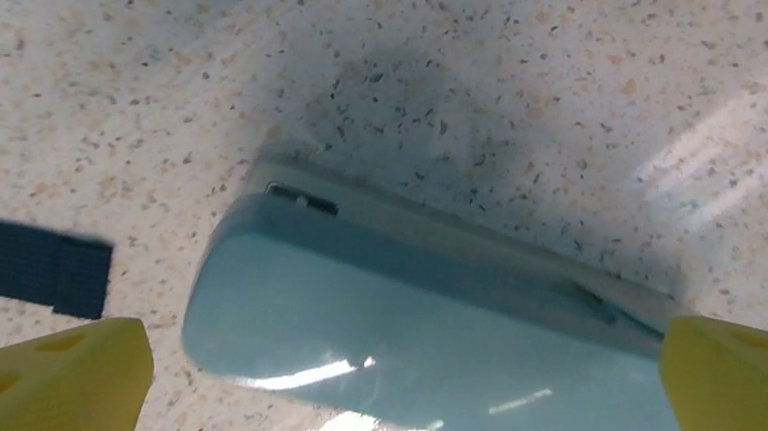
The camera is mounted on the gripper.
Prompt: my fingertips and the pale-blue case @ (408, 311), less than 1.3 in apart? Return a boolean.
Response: True

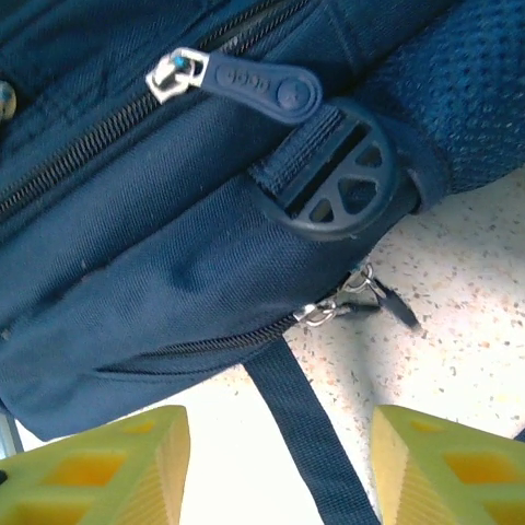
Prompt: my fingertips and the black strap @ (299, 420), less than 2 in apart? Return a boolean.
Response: False

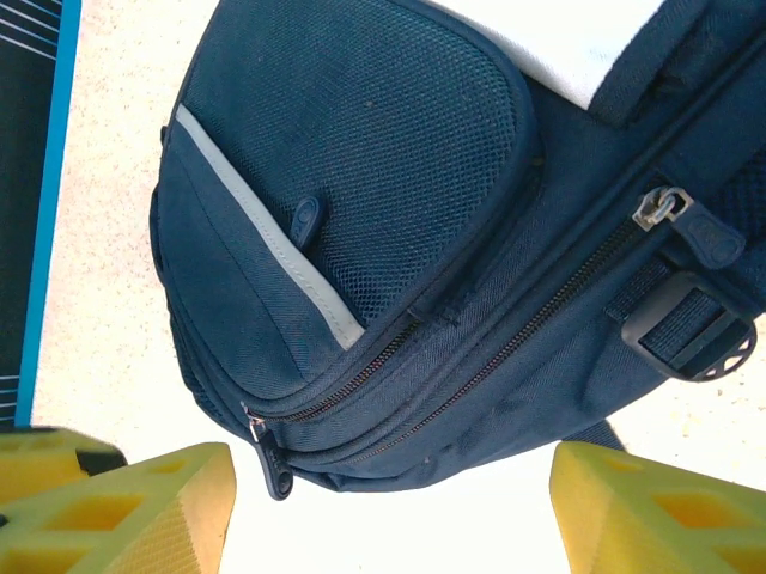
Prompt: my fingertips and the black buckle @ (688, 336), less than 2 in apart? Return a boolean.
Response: False

